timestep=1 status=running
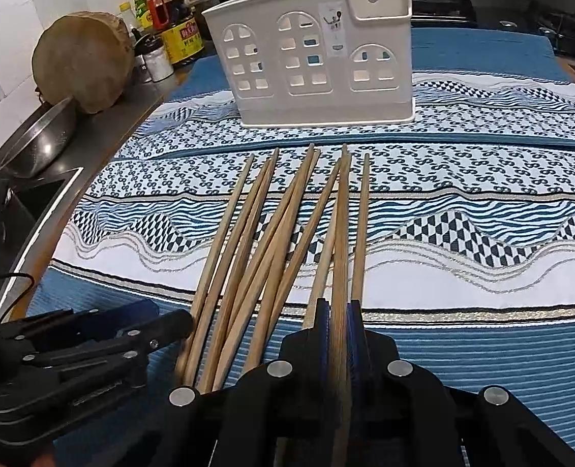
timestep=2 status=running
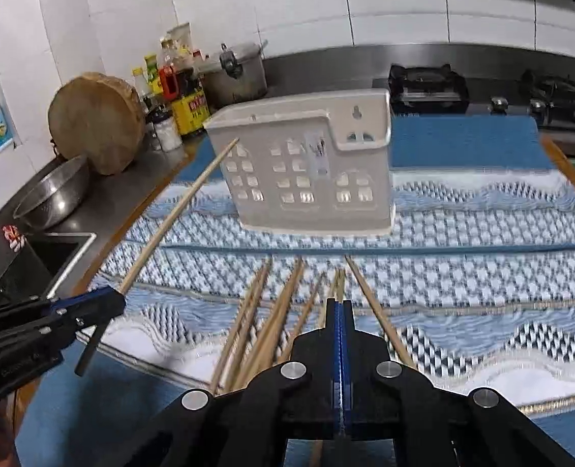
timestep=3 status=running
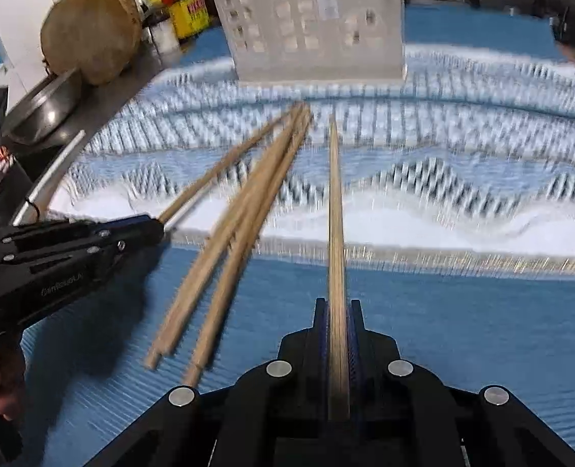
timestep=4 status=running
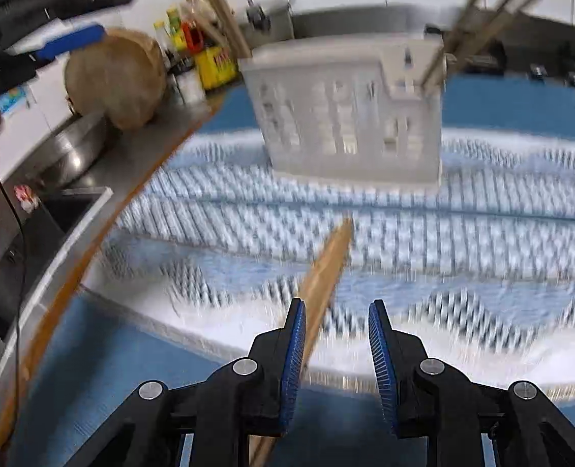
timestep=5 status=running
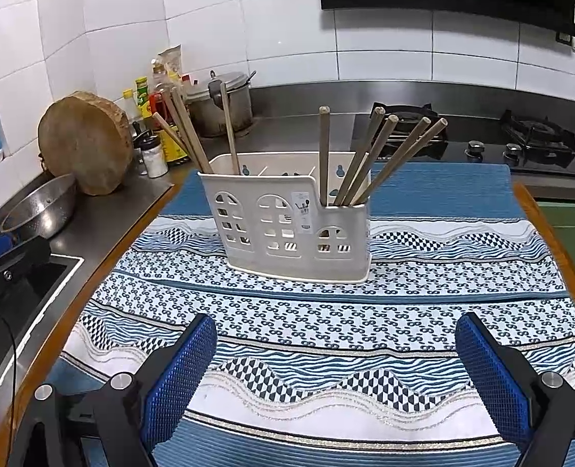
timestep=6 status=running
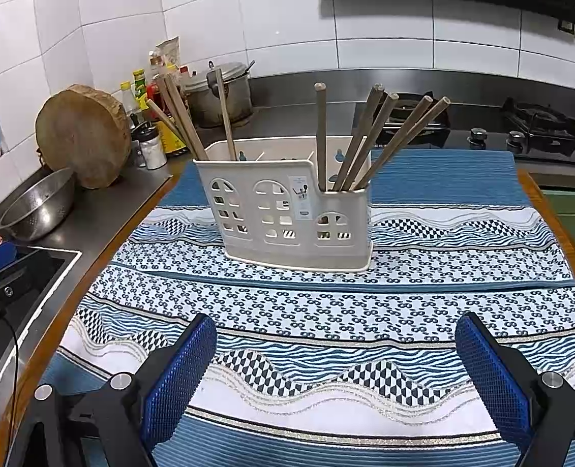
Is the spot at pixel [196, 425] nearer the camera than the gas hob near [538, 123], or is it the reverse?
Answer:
the spot at pixel [196, 425]
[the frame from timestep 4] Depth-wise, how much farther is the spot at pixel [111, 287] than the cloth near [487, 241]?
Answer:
9.1 cm
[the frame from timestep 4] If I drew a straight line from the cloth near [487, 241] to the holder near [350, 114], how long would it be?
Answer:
16.7 cm
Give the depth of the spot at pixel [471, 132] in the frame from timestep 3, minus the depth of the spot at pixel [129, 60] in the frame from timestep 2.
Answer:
-59.4 cm
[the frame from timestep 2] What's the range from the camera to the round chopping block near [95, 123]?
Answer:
69.2 cm
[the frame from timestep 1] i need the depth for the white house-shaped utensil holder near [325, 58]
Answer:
24.7 cm
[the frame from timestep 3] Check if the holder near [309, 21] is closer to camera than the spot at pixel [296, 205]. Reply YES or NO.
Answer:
NO
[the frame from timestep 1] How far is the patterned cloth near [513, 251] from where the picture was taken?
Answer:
16.9 cm
